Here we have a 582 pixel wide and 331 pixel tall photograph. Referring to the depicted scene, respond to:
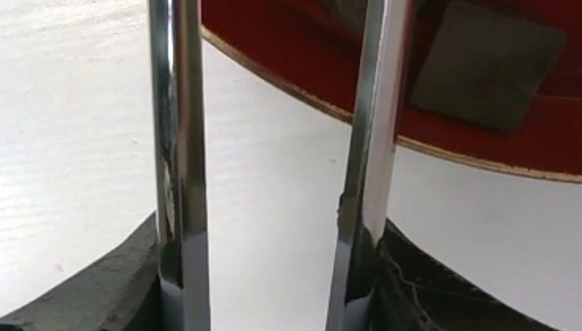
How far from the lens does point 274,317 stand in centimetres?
23.0

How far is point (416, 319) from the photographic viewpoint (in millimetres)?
81

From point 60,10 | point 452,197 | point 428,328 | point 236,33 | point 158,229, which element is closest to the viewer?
point 428,328

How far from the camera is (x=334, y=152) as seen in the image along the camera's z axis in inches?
7.65

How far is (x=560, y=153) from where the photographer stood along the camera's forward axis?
16.4cm

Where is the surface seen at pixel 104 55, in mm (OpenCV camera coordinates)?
(-51, -30, 185)

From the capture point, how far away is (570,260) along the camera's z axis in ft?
0.680

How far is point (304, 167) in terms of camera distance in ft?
0.649

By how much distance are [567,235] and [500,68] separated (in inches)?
2.84

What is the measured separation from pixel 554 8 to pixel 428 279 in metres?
0.099

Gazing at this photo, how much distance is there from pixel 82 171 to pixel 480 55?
12.1 cm

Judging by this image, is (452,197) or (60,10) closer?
(60,10)

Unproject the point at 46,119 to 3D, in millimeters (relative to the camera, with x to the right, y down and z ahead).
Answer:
(-72, -14, 197)

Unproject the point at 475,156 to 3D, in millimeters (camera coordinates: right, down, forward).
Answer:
(43, -2, 160)

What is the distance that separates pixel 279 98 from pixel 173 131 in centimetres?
9.6

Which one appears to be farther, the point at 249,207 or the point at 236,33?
the point at 249,207

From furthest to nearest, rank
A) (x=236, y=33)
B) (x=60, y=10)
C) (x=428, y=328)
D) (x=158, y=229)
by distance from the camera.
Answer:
(x=60, y=10)
(x=236, y=33)
(x=158, y=229)
(x=428, y=328)

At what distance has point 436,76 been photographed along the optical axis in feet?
0.516

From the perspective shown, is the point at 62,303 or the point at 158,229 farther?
the point at 158,229

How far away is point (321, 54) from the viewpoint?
0.534ft

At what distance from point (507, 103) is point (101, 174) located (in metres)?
0.119

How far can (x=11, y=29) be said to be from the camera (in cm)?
18.3

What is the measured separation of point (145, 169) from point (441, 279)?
126 millimetres
